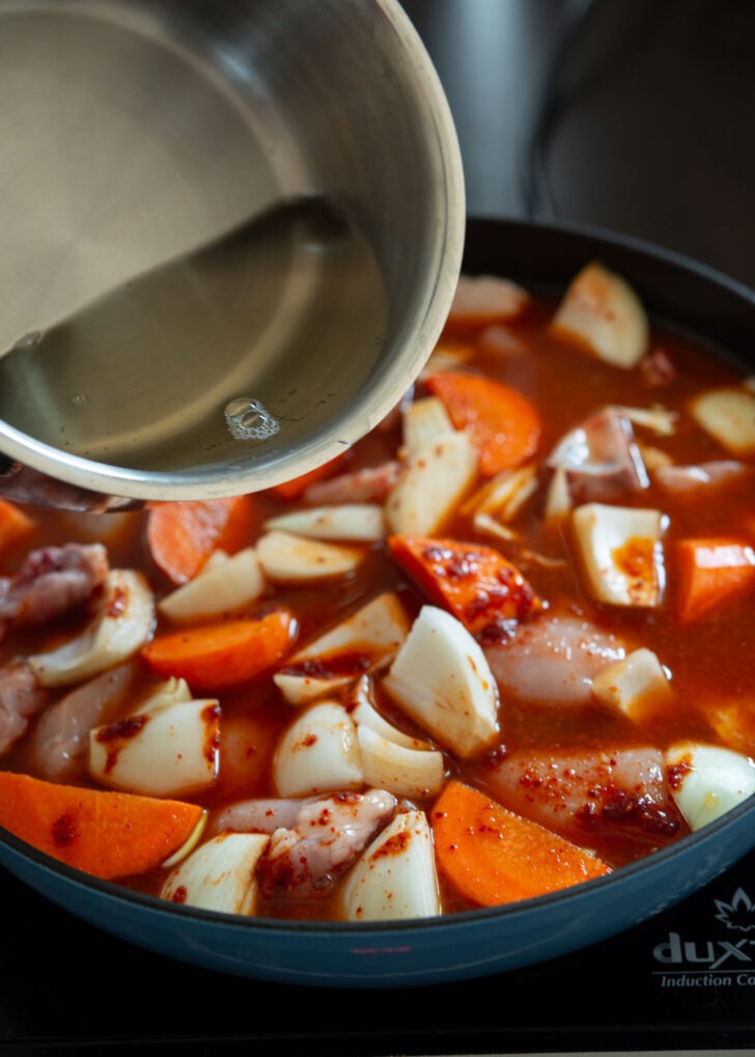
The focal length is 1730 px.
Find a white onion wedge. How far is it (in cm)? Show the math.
Position in the image: (445, 683)
Endpoints: (417, 617), (476, 752)
Apparent size = sqrt((476 - 417)**2 + (752 - 617)**2) = 147 px
Actual size ~ 4.5 cm
Depth = focal length * actual size / apparent size = 1730 * 4.5 / 147 = 53.0 cm
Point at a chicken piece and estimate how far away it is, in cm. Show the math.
Position in the image: (592, 794)
Endpoints: (488, 777), (677, 809)
Apparent size = sqrt((677 - 488)**2 + (809 - 777)**2) = 192 px
Actual size ~ 5.7 cm
Depth = focal length * actual size / apparent size = 1730 * 5.7 / 192 = 51.4 cm
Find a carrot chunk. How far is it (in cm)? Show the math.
Position in the image: (501, 850)
Endpoints: (431, 821), (600, 875)
Apparent size = sqrt((600 - 431)**2 + (875 - 821)**2) = 177 px
Actual size ~ 5.1 cm
Depth = focal length * actual size / apparent size = 1730 * 5.1 / 177 = 49.8 cm
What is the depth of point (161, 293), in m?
0.520
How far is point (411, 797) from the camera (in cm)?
51.7
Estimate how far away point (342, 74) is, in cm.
51.5
